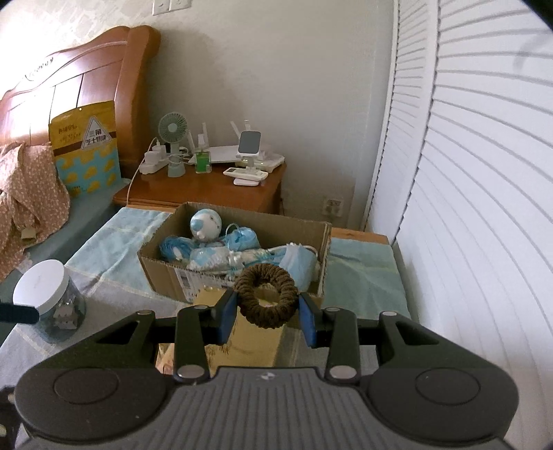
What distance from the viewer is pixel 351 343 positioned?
0.231ft

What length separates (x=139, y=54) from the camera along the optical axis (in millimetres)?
674

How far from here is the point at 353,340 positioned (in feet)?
0.24

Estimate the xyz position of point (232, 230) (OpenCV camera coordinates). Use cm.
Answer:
(-5.5, -1.0, 38.9)

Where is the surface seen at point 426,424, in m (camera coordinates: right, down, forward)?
(0.030, 0.036, 0.032)

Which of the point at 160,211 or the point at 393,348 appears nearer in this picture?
the point at 393,348

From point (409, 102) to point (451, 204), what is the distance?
40.1 centimetres

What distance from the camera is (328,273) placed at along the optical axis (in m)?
0.37

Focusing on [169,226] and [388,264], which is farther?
[388,264]

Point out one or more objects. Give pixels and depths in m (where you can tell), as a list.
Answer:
- brown knitted hair ring [266,300]
- open cardboard box [162,273]: 0.294 m
- blue-white plush ball [206,225]: 0.350 m
- wooden nightstand [207,187]: 0.733 m

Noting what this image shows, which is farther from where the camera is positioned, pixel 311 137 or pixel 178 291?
pixel 311 137

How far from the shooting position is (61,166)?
64.1cm

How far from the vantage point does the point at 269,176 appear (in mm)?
813

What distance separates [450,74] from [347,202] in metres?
0.78

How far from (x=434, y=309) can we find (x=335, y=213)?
0.80m

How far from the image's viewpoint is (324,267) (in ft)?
0.94

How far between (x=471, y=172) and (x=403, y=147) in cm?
39.6

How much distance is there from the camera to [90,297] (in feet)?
1.02
